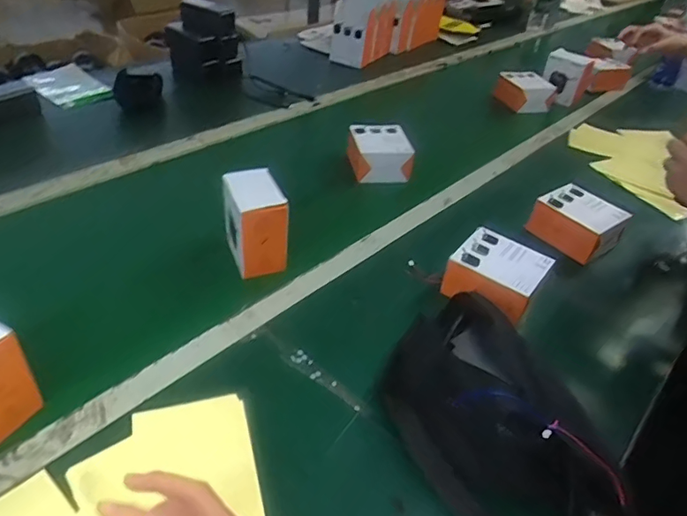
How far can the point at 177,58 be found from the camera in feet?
3.998

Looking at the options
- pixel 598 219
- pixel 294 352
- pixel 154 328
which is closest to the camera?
pixel 294 352

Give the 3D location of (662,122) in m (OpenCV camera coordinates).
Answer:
(0.799, -0.339, 1.292)

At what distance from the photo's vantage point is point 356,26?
1314mm

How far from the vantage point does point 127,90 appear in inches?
42.76

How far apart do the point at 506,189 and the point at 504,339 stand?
1.802 ft

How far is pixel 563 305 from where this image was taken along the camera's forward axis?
684 millimetres

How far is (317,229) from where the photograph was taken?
1716 mm

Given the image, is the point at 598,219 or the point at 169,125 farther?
the point at 169,125

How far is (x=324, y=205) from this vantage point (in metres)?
1.675

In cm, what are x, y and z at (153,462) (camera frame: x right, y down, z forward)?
(-18.3, 19.6, 49.6)

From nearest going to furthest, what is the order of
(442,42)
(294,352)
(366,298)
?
(294,352), (366,298), (442,42)

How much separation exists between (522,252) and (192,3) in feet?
3.119

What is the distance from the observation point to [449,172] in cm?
151.2

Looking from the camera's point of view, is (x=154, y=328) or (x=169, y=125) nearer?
(x=154, y=328)

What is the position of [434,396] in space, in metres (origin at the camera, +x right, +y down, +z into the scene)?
(0.091, 0.139, 0.520)

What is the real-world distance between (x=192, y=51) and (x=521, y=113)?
30.95 inches

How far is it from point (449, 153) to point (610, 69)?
1.504 ft

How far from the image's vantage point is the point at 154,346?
1013 mm

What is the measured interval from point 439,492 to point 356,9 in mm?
1163

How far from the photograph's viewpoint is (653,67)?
1305mm

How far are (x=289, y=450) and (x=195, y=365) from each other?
6.06 inches

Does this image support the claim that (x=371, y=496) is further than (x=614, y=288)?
No
